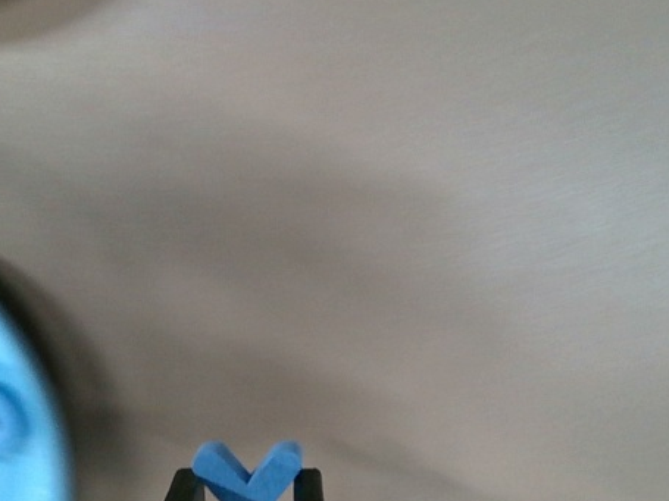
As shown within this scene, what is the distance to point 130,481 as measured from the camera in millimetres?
212

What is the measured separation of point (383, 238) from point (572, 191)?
2.42 inches

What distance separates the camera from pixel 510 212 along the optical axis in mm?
191

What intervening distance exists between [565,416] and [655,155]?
0.290 feet

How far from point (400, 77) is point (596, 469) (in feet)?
0.48

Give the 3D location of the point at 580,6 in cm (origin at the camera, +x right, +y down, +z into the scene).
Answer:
(7.4, -7.4, 18.5)

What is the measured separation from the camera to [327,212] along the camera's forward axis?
197mm

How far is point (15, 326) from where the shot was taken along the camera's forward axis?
211mm

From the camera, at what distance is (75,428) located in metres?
0.21

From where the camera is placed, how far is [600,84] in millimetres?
186

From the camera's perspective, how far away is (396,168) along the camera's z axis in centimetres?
19.4

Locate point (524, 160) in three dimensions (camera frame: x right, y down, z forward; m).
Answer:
(0.060, -0.028, 0.190)

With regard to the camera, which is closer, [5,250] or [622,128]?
[622,128]

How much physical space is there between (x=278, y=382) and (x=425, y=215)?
0.08 m

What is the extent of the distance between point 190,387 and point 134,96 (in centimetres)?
10.8

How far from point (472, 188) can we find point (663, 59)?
0.07 m

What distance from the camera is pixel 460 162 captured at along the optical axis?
192 millimetres

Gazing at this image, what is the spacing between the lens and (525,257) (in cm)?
19.2

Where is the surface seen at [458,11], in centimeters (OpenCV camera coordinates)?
(3.9, -7.5, 18.8)
